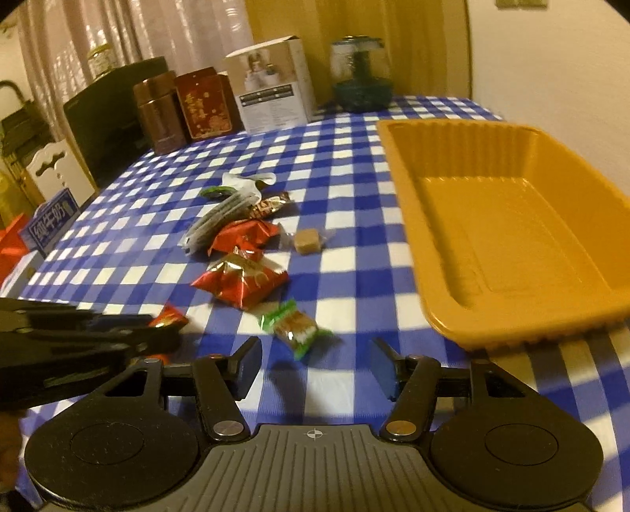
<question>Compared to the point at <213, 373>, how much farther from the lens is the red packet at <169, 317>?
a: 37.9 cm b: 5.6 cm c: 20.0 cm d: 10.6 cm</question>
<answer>d: 10.6 cm</answer>
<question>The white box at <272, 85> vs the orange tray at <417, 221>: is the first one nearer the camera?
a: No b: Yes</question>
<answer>a: No</answer>
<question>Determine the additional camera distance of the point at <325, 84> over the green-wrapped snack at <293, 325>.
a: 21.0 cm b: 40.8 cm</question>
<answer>b: 40.8 cm</answer>
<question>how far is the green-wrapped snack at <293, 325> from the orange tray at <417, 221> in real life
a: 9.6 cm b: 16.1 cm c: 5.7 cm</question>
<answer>a: 9.6 cm</answer>
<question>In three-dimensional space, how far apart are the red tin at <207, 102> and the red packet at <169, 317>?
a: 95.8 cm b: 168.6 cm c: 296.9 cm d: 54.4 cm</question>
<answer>d: 54.4 cm</answer>
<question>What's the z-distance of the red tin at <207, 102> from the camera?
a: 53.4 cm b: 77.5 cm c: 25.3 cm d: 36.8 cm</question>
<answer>a: 53.4 cm</answer>
